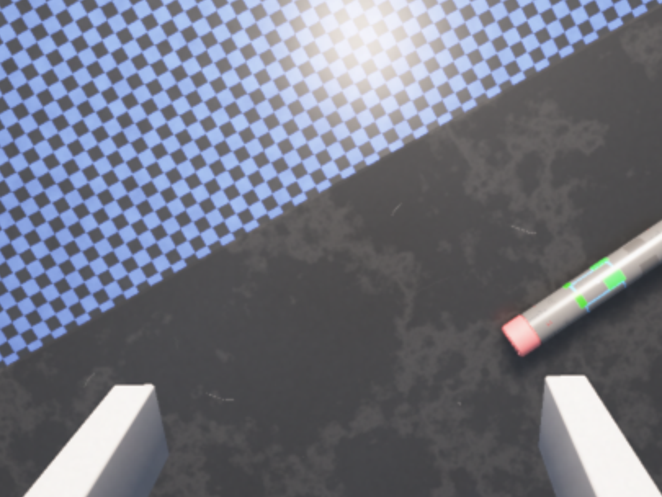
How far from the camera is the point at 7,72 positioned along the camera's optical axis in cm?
117.3

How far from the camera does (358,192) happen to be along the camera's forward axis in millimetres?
293

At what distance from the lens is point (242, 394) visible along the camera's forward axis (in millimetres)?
312

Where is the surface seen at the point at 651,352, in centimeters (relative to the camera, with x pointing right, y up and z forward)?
(18.2, -5.9, 29.1)

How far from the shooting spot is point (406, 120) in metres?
1.117

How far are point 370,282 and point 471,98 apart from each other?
0.911 m

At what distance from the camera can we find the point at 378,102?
3.668ft

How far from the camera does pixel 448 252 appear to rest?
293 millimetres

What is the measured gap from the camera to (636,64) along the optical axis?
0.895ft

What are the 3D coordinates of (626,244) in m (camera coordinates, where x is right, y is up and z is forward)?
(0.160, 0.002, 0.277)

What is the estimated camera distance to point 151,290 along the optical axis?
30.9 centimetres
